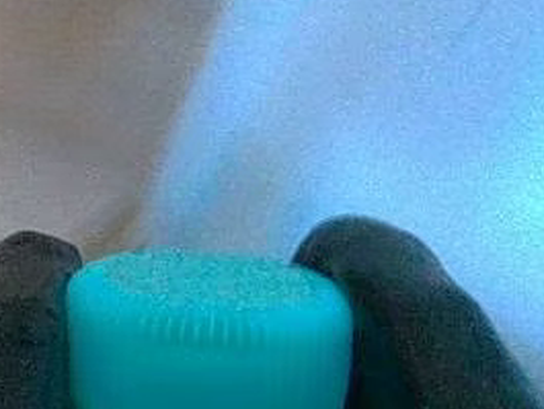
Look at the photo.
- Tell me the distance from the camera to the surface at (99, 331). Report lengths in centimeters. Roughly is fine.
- around 7cm
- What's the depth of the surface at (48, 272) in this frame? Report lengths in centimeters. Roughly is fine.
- around 8cm
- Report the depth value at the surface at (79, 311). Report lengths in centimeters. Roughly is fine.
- around 8cm
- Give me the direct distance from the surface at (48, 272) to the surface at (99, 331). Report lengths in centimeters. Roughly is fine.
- around 1cm
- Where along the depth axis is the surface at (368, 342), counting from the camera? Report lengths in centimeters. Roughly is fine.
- around 8cm
